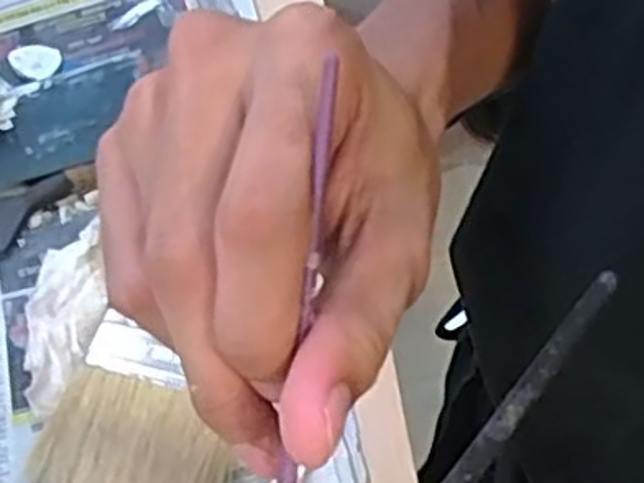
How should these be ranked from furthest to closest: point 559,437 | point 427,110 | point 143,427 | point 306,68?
point 143,427 > point 559,437 > point 427,110 > point 306,68

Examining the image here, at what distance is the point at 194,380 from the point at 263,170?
47 mm

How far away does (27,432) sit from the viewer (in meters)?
0.574

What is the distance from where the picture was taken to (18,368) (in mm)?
593

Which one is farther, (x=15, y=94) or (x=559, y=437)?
(x=15, y=94)

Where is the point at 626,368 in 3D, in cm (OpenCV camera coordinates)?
(10.4, 4.3, 31.9)

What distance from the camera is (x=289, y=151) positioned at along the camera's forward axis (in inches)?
6.93

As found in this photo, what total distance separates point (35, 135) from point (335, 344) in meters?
0.540

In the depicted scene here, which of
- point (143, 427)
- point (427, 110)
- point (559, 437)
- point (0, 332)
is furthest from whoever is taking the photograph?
point (0, 332)

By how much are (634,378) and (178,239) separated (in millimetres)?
193

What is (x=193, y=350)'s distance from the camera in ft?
0.622

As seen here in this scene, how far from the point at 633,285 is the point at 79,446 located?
34.1 cm

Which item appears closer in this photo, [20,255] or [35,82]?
[20,255]

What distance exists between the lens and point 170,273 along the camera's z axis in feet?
0.613

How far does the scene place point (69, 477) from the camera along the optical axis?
52.4 cm

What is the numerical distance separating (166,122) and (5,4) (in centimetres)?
60.4

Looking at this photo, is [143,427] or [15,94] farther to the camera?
[15,94]

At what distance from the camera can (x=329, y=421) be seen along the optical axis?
17.0cm

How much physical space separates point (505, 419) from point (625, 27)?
166mm

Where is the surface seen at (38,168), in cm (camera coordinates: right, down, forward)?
(-19.4, -5.0, 64.8)

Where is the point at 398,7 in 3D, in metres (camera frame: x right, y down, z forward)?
(0.026, -0.079, 0.315)

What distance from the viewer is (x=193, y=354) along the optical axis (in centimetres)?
19.0

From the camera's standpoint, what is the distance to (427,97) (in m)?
0.271
